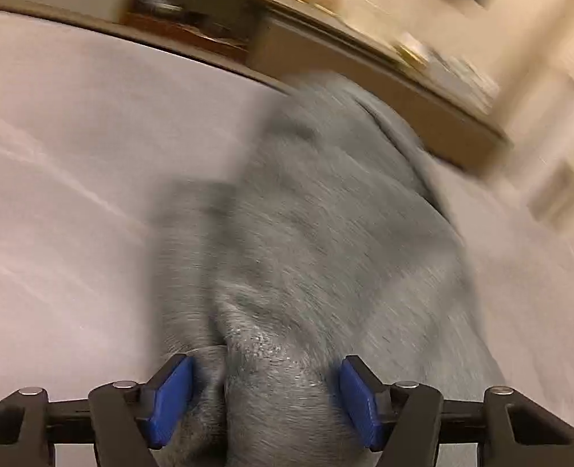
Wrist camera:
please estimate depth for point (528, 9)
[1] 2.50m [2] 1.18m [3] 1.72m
3

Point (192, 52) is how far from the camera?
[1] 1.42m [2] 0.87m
1

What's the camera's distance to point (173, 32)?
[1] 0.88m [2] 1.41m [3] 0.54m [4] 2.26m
2

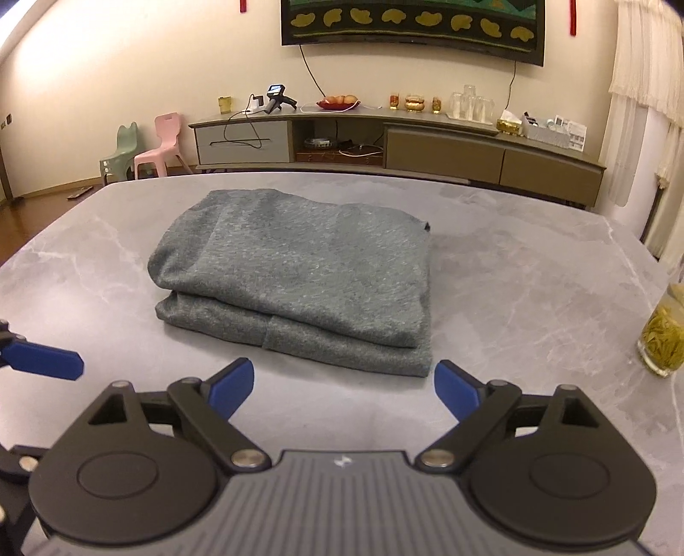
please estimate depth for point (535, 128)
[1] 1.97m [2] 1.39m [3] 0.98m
2

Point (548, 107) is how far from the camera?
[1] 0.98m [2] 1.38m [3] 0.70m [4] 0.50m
2

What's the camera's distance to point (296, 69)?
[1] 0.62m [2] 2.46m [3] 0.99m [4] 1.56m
4

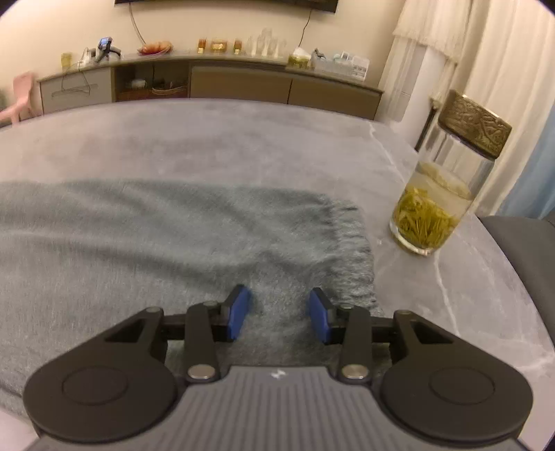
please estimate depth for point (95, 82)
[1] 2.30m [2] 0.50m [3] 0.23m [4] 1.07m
4

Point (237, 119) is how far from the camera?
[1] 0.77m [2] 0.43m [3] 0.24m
2

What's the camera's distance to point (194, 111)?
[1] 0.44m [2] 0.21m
1

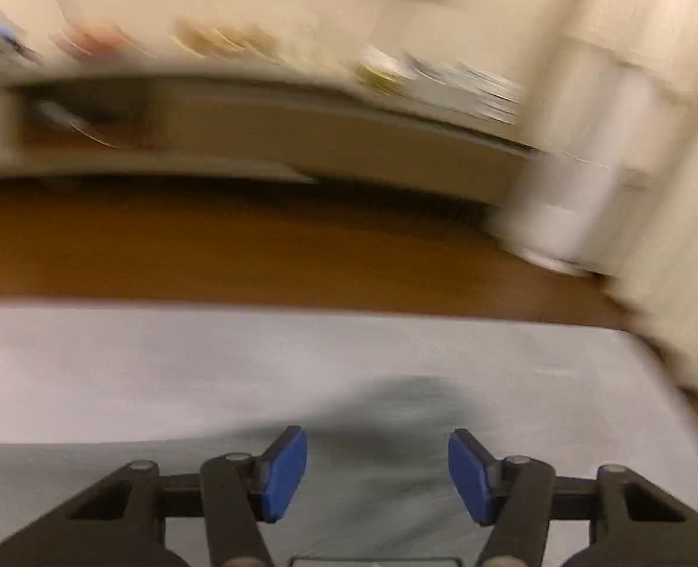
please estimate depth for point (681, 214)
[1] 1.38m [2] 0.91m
1

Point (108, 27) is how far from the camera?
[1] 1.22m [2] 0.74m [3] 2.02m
1

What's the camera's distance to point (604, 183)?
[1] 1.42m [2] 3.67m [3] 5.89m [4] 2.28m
1

